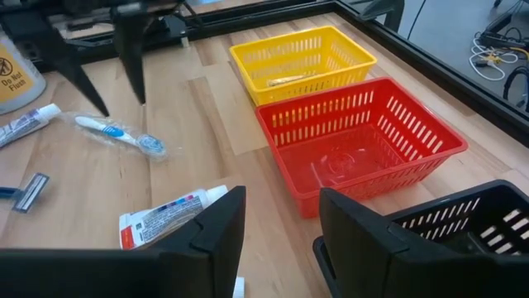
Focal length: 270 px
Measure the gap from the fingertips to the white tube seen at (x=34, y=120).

38 centimetres.

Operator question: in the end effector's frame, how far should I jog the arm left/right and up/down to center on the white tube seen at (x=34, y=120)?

Left: 30 centimetres, then down: 3 centimetres.

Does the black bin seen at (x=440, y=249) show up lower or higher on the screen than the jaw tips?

Lower.

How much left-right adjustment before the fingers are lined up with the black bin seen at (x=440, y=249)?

Right: 3 centimetres.

